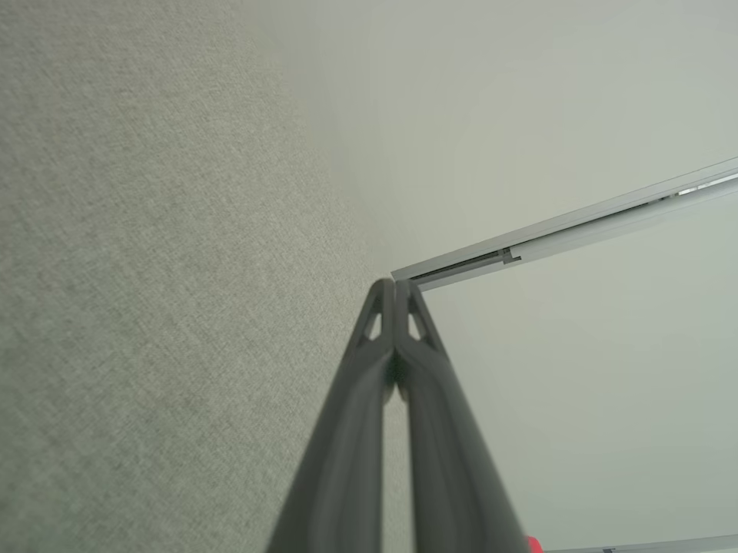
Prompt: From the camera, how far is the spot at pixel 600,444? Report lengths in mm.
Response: 880 mm

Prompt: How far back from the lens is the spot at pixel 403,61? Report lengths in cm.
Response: 60.8 cm

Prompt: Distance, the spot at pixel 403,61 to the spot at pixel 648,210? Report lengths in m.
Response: 0.502 m

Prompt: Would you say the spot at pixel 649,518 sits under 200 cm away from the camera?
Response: yes

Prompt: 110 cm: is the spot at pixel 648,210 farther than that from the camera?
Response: no

